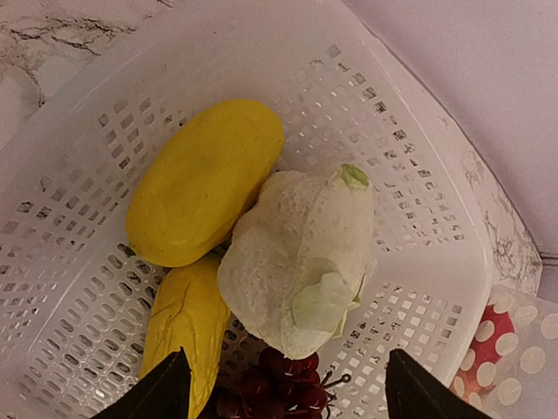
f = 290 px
Is point (144, 285) nearer than 0.1m to the camera or not? True or false?
=> false
What is the depth value of point (506, 128) (meters)? Number only.
=> 0.340
What's the z-distance of point (332, 133) from the camera (meters)? Number only.
=> 0.184
depth from camera for point (93, 320)
In meters, please. Number only.
=> 0.157
whats closer to the camera point (205, 388) or point (435, 201)
=> point (205, 388)
Depth estimate for point (216, 321), please. In meters, please. Number only.
=> 0.155
How far are point (205, 388) and point (435, 201) from each other (meters)? Number only.
=> 0.188
Tell me how far it is between point (332, 133) and point (506, 128). In meters, please. Number only.
=> 0.348
